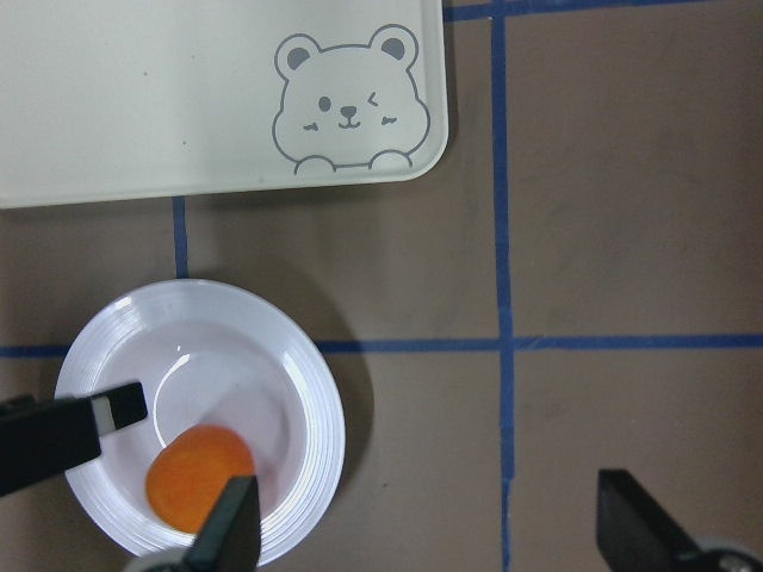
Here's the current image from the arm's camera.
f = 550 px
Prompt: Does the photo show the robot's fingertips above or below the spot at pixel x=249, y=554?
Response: above

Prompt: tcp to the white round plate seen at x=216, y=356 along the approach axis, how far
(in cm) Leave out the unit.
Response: 26.4

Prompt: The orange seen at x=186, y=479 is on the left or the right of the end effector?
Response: left

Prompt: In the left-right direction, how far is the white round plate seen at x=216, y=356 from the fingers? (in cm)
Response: 14.1 left

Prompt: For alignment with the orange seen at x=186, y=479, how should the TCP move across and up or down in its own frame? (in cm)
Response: 14.9 left, 10.1 down

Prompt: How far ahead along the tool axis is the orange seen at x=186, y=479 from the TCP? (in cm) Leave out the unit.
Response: 21.3

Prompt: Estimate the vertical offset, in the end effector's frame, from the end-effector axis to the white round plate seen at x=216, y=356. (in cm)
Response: 2.6 down

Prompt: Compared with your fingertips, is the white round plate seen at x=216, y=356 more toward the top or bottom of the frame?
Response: top

